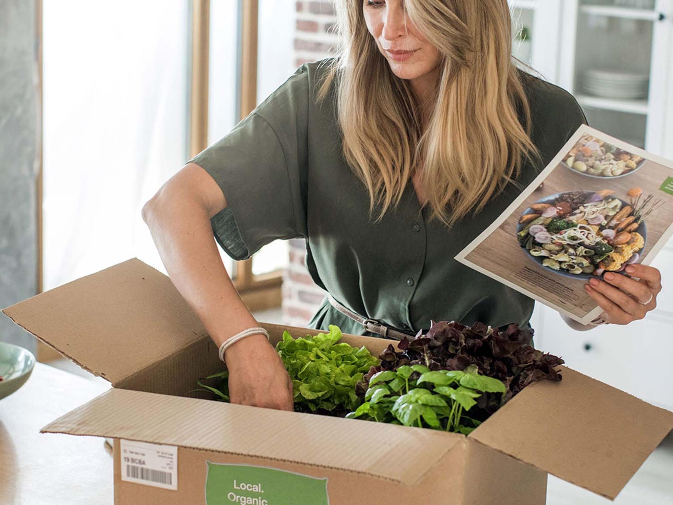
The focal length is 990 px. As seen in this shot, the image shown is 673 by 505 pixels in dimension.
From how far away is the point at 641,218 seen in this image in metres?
1.34

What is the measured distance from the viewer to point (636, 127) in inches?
143

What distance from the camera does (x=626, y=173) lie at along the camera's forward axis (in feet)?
4.39

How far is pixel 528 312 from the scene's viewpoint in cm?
165

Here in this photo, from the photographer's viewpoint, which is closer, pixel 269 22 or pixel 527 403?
pixel 527 403

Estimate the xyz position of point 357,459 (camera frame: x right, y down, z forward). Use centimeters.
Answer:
(2, 19, 92)

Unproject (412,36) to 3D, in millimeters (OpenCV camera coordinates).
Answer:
(111, -319, 1464)

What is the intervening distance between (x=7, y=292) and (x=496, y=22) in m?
2.70

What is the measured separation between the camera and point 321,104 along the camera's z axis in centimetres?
161

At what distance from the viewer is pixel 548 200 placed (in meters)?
1.36

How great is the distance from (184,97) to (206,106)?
120mm

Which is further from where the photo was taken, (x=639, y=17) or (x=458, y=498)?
(x=639, y=17)

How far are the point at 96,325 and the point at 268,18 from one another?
148 inches

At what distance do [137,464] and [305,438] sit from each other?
201 mm

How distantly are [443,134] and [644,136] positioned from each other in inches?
91.3

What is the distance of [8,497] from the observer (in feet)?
4.15

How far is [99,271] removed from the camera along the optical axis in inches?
54.3

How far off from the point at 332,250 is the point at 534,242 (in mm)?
383

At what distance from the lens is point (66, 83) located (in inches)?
158

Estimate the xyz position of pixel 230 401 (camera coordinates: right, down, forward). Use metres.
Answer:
(-0.14, 0.20, 1.32)

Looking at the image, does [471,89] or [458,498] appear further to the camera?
[471,89]

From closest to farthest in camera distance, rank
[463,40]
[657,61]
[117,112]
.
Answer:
[463,40] → [657,61] → [117,112]

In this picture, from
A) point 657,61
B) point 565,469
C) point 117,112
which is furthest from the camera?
point 117,112
